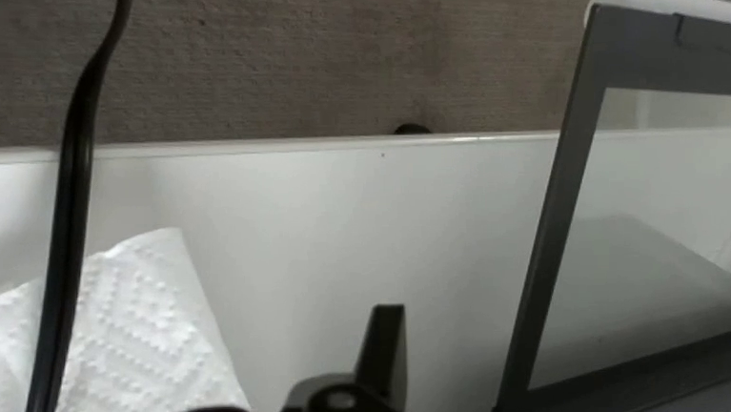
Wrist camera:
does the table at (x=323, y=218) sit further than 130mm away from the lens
Yes

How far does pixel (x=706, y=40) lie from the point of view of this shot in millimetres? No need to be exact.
In camera coordinates, pixel (x=706, y=40) has a depth of 241mm.

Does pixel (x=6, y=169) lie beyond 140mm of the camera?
Yes

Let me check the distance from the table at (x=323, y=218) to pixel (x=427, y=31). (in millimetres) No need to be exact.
The real-world distance between the table at (x=323, y=218) and pixel (x=427, y=31) is approximately 916mm.

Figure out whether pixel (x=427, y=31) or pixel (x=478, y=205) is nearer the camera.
Of the two, pixel (x=478, y=205) and pixel (x=427, y=31), the one nearest the camera is pixel (x=478, y=205).

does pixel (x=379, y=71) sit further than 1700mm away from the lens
No

